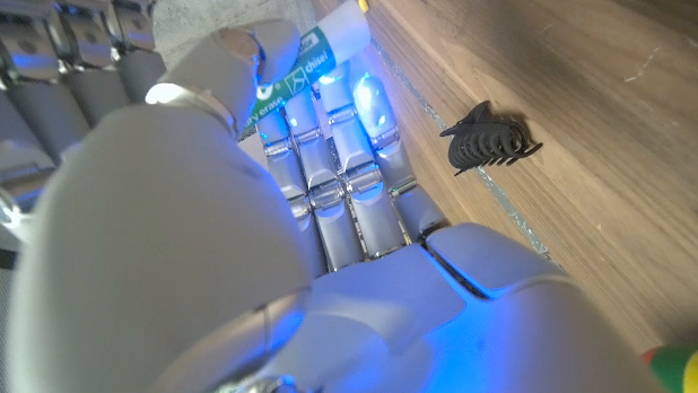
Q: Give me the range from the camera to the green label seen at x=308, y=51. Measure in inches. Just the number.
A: 4.8
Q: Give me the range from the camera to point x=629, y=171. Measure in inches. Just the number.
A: 6.4
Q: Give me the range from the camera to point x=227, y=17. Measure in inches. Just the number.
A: 28.0
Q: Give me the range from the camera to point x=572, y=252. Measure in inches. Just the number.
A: 9.1
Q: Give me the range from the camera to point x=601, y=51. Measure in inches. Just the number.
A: 5.9
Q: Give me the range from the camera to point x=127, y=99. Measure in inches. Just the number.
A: 4.3
